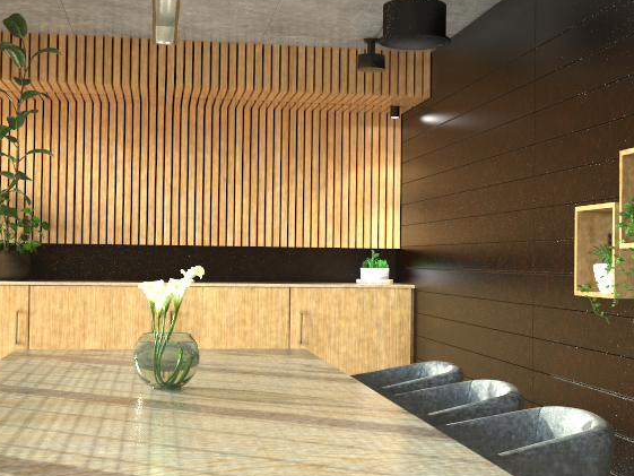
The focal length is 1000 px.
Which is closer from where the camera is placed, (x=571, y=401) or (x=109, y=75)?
(x=571, y=401)

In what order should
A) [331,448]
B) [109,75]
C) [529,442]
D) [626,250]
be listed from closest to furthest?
[331,448] → [529,442] → [626,250] → [109,75]

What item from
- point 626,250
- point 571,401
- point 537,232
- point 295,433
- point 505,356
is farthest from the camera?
point 505,356

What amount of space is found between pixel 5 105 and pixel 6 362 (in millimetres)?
5128

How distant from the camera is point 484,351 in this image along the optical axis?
7.83 m

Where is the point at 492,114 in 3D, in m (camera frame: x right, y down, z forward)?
(1.35, -0.95, 7.73)

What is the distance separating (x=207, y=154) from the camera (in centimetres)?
1029

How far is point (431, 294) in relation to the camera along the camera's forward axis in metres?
9.37

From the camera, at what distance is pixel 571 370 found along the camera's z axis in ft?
20.3

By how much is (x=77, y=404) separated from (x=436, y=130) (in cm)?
594

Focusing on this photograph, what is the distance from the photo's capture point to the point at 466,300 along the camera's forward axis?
8306mm

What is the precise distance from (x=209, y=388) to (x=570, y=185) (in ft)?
9.48

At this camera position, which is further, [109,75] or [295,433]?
[109,75]

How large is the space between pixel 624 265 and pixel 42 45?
586 cm

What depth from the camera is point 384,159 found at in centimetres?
1058

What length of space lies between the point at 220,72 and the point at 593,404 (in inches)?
191

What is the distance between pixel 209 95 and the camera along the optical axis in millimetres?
9569

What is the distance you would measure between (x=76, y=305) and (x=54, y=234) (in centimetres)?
95

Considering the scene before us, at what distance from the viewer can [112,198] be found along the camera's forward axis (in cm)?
1013

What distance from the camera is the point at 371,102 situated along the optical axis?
992 cm

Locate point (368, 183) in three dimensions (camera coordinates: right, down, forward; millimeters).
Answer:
(548, -571, 10548)

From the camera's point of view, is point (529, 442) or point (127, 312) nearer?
point (529, 442)

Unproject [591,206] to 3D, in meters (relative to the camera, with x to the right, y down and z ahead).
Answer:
(1.47, -0.17, 5.36)
